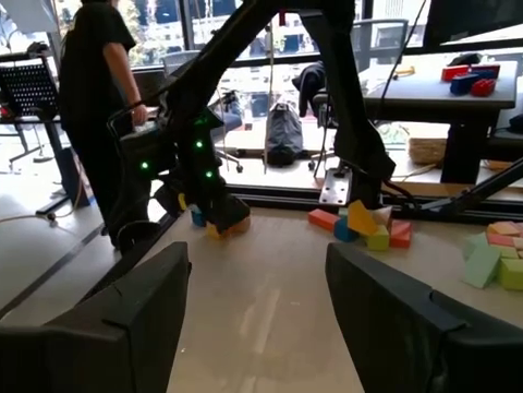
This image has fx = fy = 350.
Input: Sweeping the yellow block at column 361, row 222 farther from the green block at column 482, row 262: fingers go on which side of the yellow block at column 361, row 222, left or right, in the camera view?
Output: Right
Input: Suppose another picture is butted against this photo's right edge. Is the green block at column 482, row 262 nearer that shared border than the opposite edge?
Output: Yes
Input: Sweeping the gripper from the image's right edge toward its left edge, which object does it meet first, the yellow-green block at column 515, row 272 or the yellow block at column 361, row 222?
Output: The yellow-green block
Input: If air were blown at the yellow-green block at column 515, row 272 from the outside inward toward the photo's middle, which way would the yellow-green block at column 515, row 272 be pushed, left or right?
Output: Left
